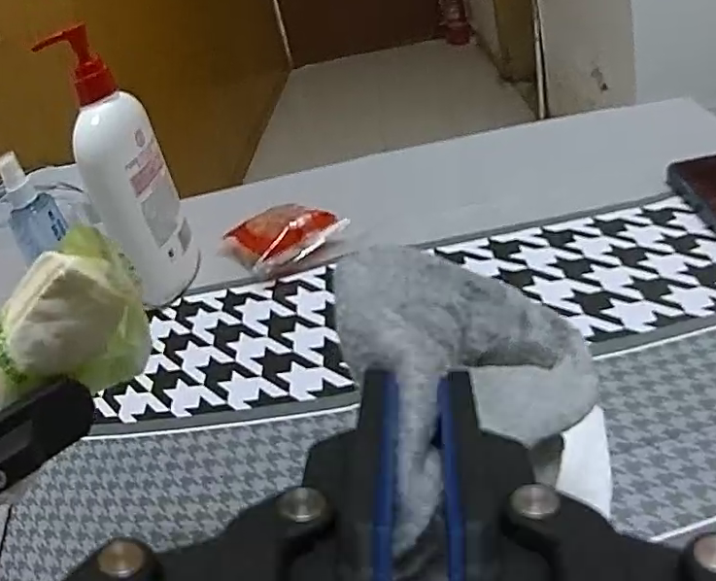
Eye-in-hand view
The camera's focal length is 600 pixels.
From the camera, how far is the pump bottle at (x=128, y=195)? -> Around 36.4 centimeters.
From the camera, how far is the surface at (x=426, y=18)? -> Around 353.3 centimeters.
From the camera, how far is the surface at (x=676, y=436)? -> Around 22.9 centimeters.
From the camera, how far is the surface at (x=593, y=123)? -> Around 48.3 centimeters.
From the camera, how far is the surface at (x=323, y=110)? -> Around 293.2 centimeters.
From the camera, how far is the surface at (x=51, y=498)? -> Around 28.5 centimeters.
